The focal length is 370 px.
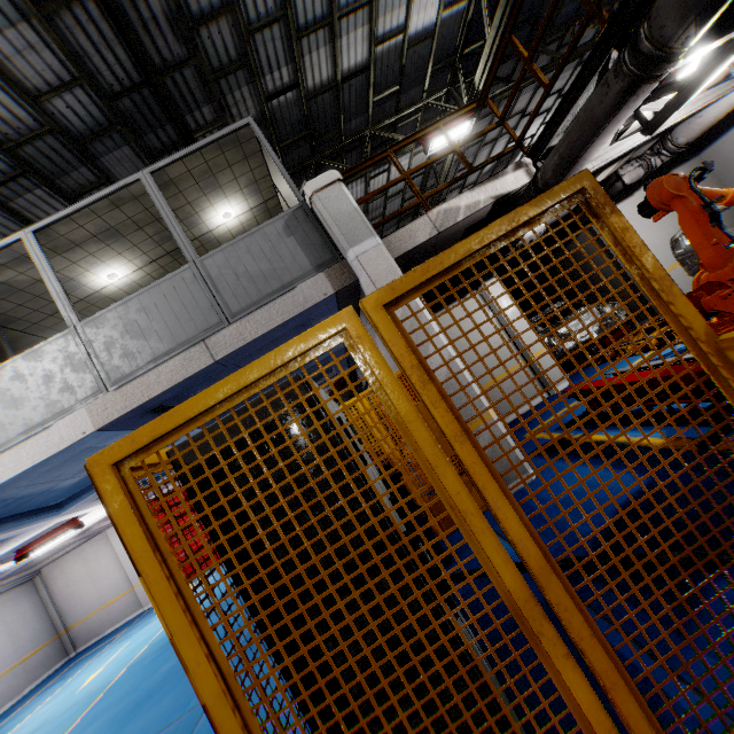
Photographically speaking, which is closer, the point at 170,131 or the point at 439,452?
the point at 439,452

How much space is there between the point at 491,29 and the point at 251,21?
5734mm

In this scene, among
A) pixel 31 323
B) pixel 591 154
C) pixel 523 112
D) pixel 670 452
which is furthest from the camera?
pixel 523 112

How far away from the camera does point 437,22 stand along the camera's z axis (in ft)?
29.2

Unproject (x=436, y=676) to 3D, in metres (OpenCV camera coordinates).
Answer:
(0.25, 1.12, 1.32)

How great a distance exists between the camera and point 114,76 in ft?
20.8

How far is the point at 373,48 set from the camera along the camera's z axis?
8.57 m

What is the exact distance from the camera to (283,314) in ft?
18.3

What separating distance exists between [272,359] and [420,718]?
1.37 m

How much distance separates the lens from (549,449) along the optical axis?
5750mm

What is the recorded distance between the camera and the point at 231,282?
5684 mm

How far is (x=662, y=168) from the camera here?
33.5 ft

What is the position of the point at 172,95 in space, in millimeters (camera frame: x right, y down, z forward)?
(-3782, -5277, 7141)

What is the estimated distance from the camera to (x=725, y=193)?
4.21 m

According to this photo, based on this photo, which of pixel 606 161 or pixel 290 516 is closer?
pixel 290 516

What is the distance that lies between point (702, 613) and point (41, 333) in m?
10.8

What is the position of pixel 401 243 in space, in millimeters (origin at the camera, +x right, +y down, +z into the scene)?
(554, -1951, 5809)

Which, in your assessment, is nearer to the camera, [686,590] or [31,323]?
[686,590]

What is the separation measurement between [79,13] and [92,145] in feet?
7.30

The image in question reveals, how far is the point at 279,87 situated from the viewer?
8219 mm

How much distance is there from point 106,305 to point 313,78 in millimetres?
7032

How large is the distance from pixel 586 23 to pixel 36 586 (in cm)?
2400

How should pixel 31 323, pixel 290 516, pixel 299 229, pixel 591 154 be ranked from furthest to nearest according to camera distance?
1. pixel 31 323
2. pixel 299 229
3. pixel 591 154
4. pixel 290 516
